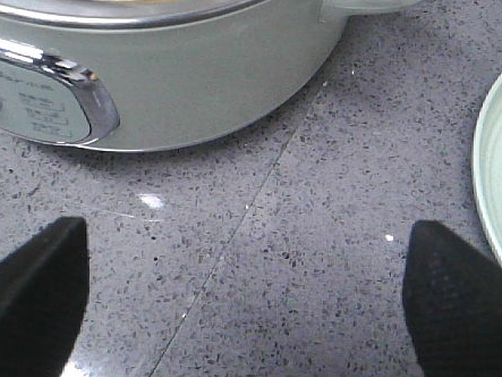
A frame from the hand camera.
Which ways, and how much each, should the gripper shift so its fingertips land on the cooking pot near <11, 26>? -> Estimate: 8.1 centimetres to the left, 3.1 centimetres up and 9.1 centimetres forward.
